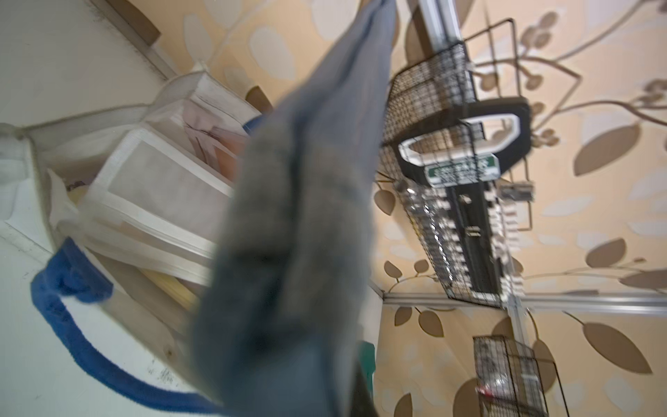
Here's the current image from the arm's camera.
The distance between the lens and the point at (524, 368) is 57.2 cm.
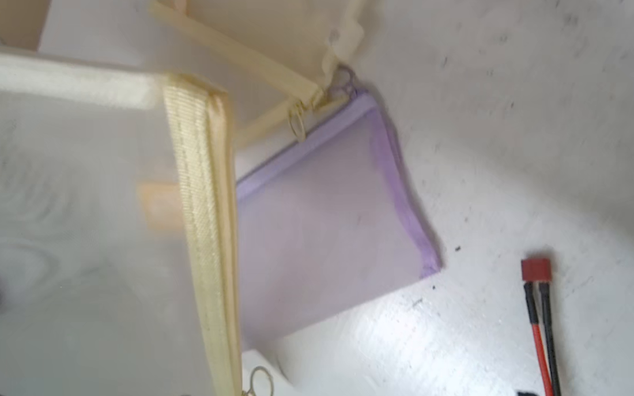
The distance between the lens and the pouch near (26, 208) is 13.9 cm.
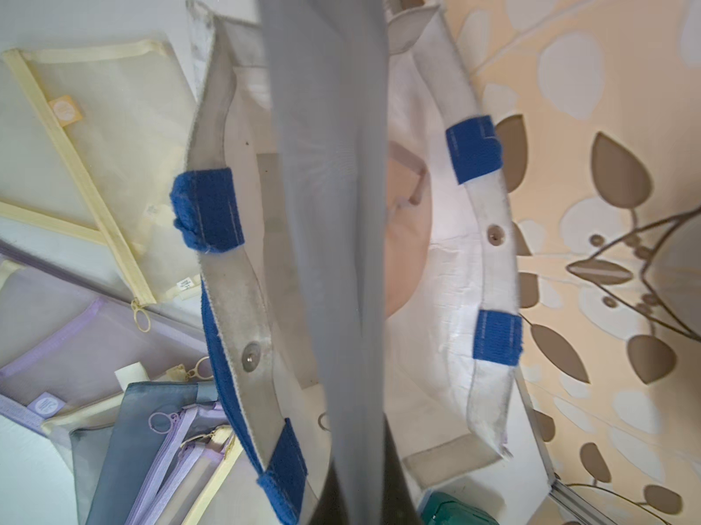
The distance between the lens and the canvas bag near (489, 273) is 23.6 cm.
